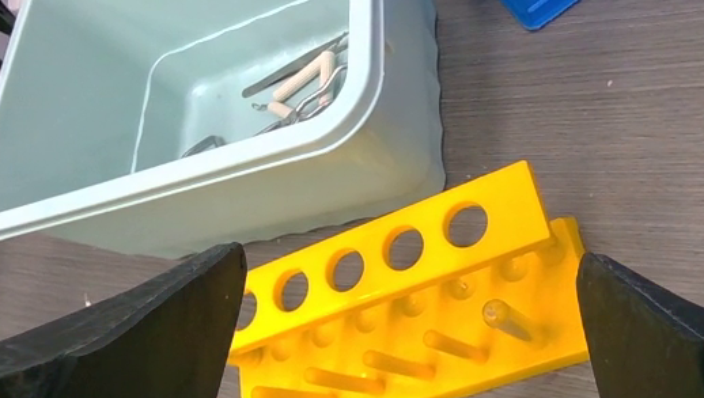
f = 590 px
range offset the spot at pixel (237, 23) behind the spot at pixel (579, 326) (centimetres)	18.8
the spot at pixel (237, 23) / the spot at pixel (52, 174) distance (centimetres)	17.6
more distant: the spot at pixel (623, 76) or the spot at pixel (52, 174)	spot at pixel (52, 174)
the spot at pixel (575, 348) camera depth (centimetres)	28.9
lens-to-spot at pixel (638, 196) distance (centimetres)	31.0
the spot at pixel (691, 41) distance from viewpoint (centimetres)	32.4
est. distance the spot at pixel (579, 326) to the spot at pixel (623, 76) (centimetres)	15.5
